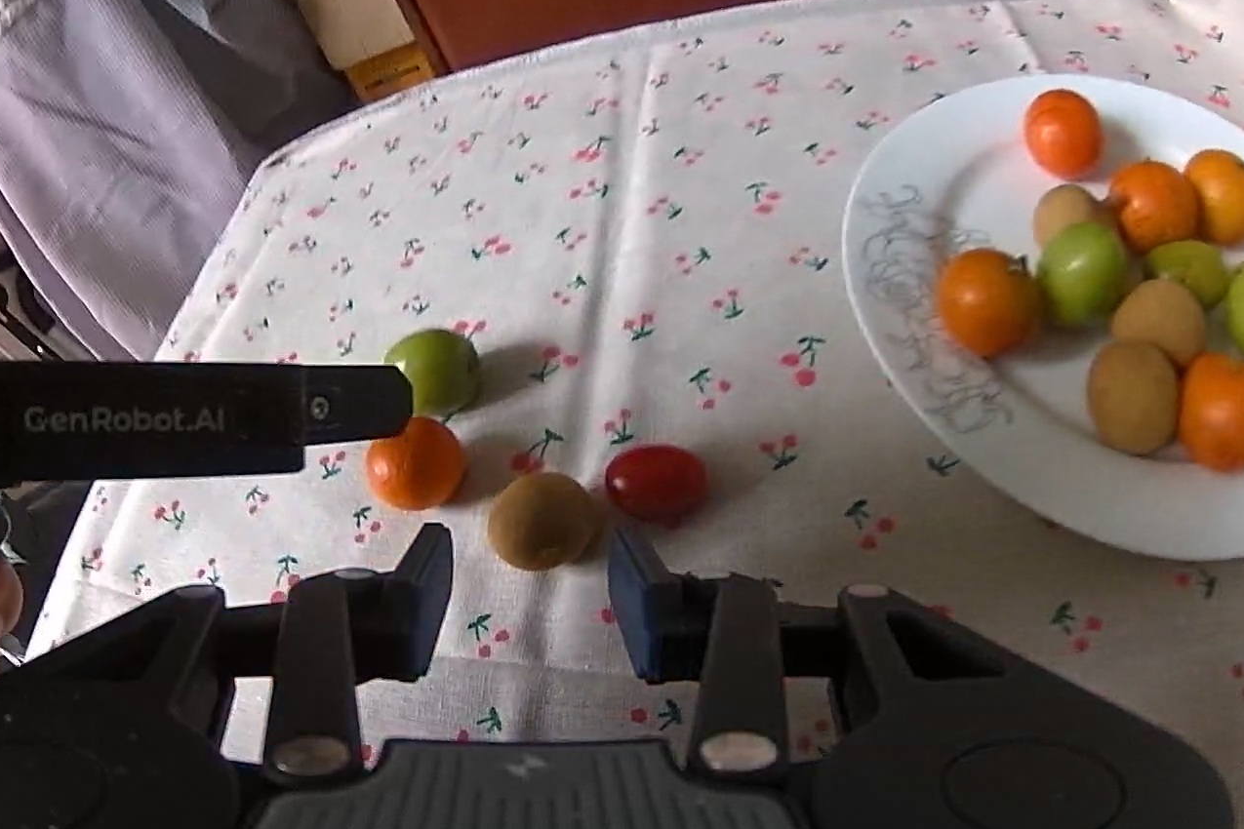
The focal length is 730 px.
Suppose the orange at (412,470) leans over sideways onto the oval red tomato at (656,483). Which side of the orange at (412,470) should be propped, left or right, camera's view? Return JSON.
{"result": "right"}

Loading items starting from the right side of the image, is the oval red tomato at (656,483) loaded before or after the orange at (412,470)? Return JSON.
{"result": "before"}

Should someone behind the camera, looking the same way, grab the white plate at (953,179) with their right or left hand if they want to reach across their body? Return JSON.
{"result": "left"}

